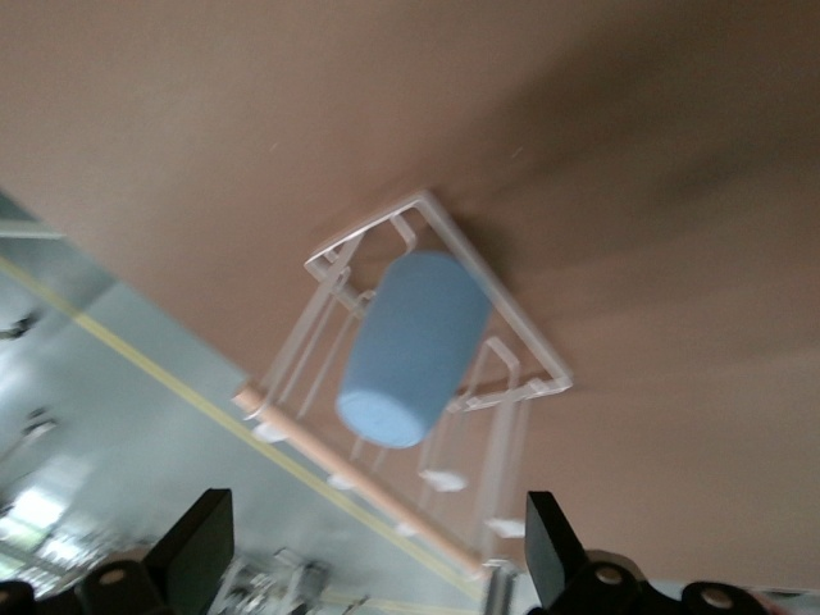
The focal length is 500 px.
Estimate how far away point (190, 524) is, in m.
0.13
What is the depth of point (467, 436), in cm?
57.9
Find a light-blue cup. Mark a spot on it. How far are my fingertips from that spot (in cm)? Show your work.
Where the fingertips would meet: at (382, 500), depth ≈ 16.4 cm
Light-blue cup: at (428, 313), depth ≈ 31.2 cm
Forward = object depth - fingertip depth = 31.2 - 16.4 = 14.8 cm
Right of the fingertips ≈ 1.9 cm
Down from the fingertips ≈ -6.2 cm
Distance = √(forward² + right² + down²) = √(14.8² + 1.9² + (-6.2)²) = 16.2 cm
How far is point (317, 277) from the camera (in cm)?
43.7
